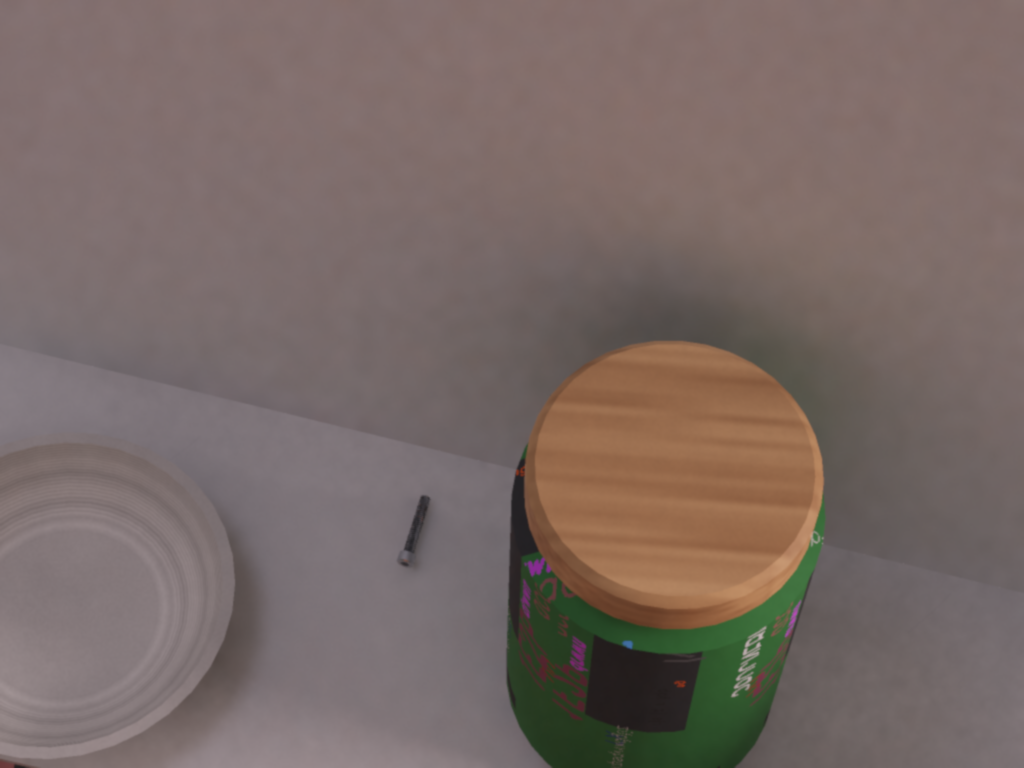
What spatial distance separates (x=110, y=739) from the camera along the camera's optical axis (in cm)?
57.8

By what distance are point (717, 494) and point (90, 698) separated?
19.2 cm

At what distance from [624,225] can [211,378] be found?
0.164 metres

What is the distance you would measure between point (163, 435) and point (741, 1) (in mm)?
258

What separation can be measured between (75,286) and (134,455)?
46 mm

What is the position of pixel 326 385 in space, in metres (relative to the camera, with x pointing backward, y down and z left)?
(-0.622, 0.000, 0.049)

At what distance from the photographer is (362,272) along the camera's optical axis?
0.564m

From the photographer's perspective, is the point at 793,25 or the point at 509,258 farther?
the point at 509,258

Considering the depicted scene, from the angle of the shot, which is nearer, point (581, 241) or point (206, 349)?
point (581, 241)

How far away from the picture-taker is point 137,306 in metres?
0.611

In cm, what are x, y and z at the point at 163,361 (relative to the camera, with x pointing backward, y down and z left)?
(-63.5, -0.6, 9.4)

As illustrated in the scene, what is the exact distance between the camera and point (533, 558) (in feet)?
1.663

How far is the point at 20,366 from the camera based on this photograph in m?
0.649

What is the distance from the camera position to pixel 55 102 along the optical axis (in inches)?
20.99

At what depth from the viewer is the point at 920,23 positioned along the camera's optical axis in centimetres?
43.0

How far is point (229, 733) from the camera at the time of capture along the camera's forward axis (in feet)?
1.968

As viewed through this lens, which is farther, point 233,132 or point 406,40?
point 233,132
